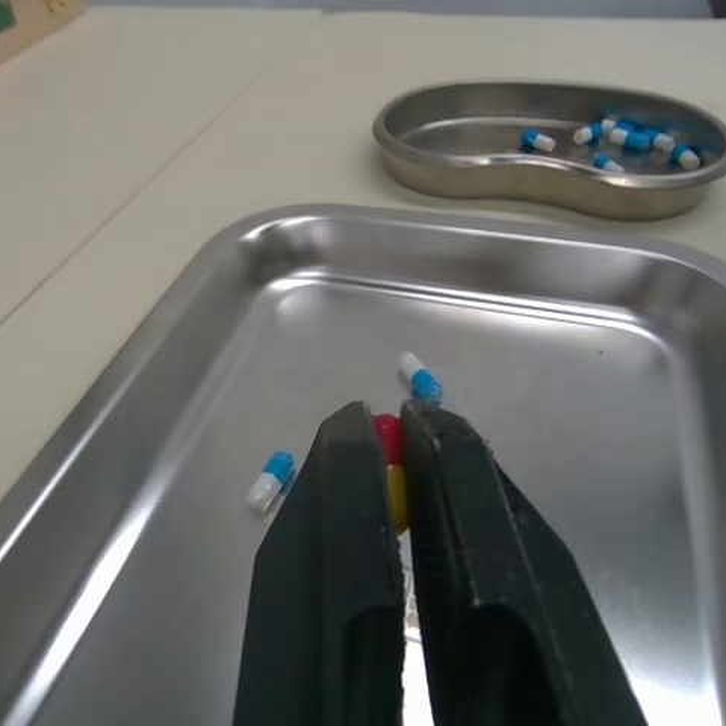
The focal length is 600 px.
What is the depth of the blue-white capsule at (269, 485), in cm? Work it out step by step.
Actual size ≈ 2.1 cm
Edges: (254, 509), (291, 453)
Size in the image = √((291 - 254)² + (509 - 453)²) = 67 px
Distance = focal length · actual size / size in the image = 600 · 2.1 / 67 = 18.8 cm
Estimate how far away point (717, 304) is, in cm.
20.5
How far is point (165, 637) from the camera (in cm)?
15.1
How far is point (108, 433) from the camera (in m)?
0.181
